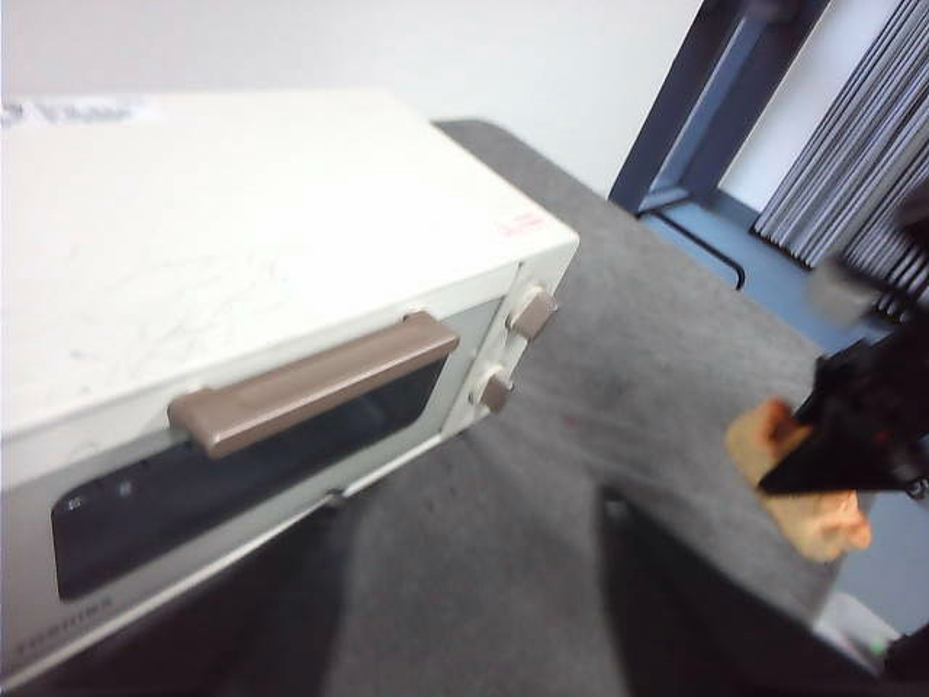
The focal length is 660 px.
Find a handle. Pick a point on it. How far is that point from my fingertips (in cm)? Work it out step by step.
Where the fingertips would meet: pixel (480, 507), depth ≈ 12.3 cm
Handle: pixel (240, 414), depth ≈ 24.7 cm
Ahead = object depth − fingertip depth = 24.7 − 12.3 = 12.4 cm
Right of the fingertips ≈ -8.9 cm
Down from the fingertips ≈ -0.5 cm
Total distance = √(ahead² + right² + down²) = √(12.4² + (-8.9)² + (-0.5)²) = 15.3 cm
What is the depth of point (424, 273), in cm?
33.4
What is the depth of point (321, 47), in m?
0.75
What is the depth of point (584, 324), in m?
0.74
